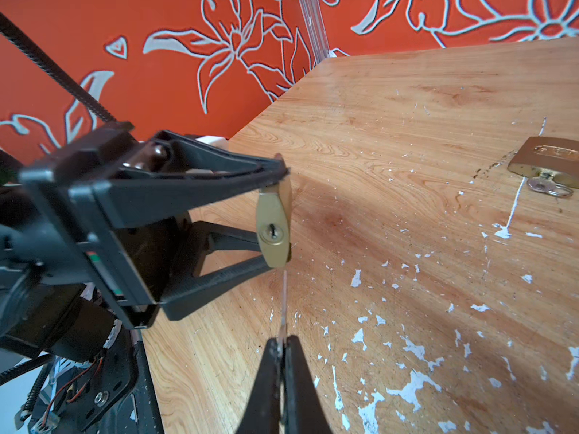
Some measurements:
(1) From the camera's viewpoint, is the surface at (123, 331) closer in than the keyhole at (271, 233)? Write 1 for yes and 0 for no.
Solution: 0
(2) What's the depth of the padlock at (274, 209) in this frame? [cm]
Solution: The padlock at (274, 209) sits about 12.4 cm away.
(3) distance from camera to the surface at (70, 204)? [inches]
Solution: The surface at (70, 204) sits about 4.0 in away.
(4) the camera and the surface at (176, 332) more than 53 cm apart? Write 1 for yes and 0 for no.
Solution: 0
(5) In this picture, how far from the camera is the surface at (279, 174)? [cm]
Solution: Looks like 12.2 cm.
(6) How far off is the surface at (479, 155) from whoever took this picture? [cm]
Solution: 30.0 cm from the camera.
